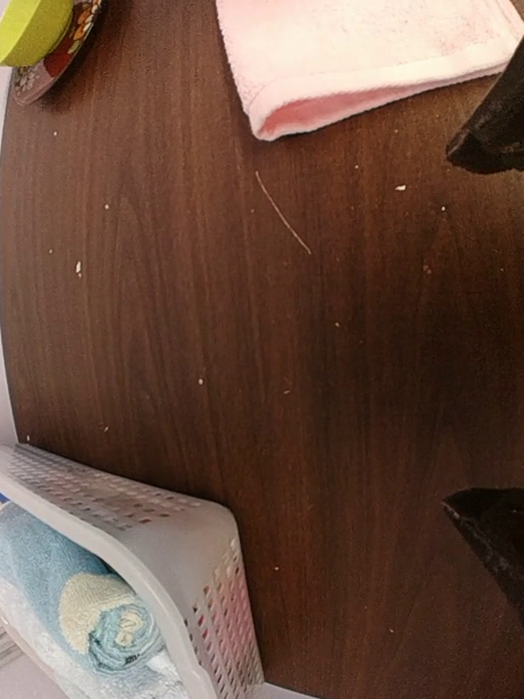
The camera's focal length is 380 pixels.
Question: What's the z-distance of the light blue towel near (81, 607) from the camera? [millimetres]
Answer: 127 millimeters.

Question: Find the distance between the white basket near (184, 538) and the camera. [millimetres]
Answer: 176 millimeters.

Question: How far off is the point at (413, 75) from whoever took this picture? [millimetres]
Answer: 133 millimeters.

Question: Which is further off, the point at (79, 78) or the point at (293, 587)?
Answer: The point at (79, 78).

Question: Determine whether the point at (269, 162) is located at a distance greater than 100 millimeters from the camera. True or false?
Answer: True.

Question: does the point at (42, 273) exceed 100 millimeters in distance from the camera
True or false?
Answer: True.

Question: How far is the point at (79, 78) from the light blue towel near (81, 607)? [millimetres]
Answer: 382 millimeters.

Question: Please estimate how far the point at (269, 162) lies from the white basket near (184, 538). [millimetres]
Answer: 198 millimeters.

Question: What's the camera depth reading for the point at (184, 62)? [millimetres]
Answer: 202 millimeters.

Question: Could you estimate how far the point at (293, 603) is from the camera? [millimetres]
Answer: 220 millimeters.

